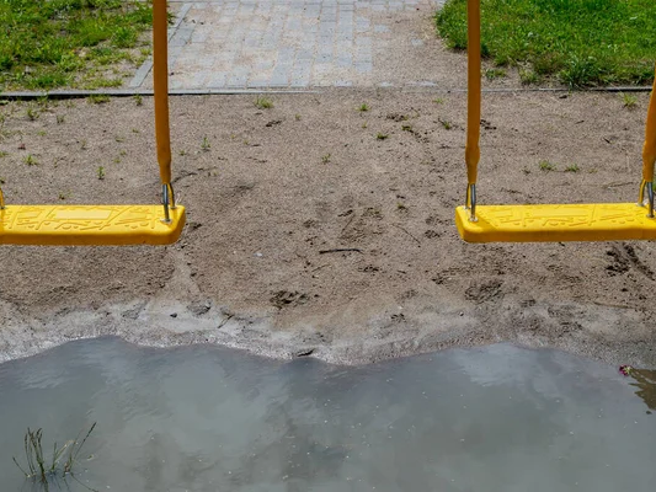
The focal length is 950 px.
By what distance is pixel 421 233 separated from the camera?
5.30m

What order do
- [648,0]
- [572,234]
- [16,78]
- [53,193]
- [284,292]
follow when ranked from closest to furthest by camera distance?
[572,234] < [284,292] < [53,193] < [16,78] < [648,0]

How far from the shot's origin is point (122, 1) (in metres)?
9.22

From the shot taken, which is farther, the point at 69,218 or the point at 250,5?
the point at 250,5

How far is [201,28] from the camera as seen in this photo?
8589mm

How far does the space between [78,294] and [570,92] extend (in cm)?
403

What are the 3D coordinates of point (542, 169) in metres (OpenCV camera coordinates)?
(1.34, -0.48, 5.96)

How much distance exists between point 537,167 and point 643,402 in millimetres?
2062

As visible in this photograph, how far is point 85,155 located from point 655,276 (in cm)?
362

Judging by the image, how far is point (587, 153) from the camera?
6163 mm

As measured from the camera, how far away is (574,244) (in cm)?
524

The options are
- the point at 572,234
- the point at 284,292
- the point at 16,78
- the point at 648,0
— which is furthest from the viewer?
the point at 648,0

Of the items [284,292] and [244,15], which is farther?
[244,15]

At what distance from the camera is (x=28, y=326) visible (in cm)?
469

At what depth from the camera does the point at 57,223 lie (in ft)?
11.0

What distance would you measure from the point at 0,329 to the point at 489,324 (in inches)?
94.6

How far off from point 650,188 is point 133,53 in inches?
217

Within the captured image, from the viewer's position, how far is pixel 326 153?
6211 millimetres

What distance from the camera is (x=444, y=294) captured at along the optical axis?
483 centimetres

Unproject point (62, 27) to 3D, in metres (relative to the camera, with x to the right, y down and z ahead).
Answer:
(-2.41, -1.98, 8.58)

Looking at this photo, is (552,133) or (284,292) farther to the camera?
(552,133)

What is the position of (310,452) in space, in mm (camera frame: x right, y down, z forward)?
(-74, 890, 4105)

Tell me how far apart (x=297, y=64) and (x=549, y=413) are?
426cm
